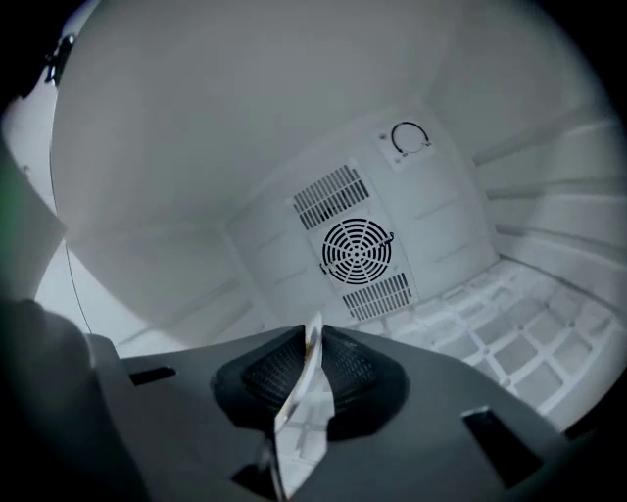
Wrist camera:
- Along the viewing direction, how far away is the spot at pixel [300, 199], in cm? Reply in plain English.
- The camera depth at the spot at pixel [300, 199] is 17.7 centimeters.
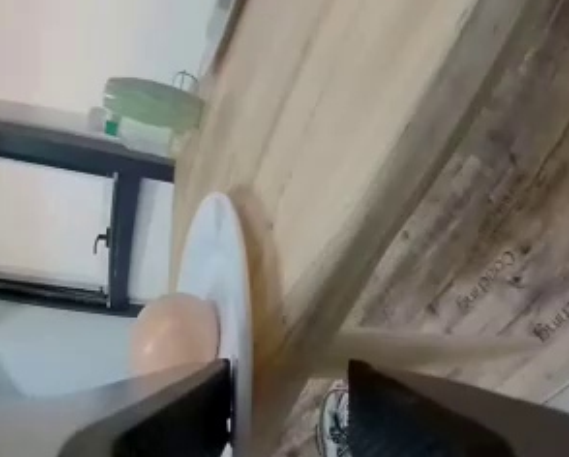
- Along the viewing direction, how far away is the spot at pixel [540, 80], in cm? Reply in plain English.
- The camera depth at the spot at pixel [540, 80] is 57.8 centimeters.
